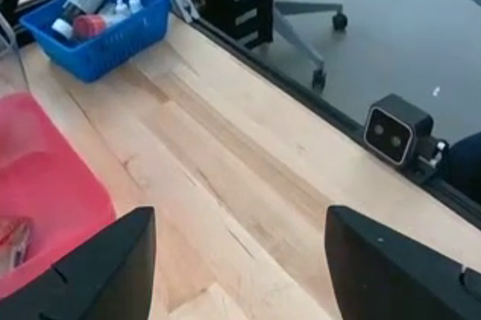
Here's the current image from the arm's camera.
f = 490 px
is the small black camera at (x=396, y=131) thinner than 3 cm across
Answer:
no
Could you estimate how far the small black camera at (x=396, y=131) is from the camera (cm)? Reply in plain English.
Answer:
The depth is 41 cm.
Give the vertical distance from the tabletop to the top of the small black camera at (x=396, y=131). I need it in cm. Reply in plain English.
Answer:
It reaches 5 cm.
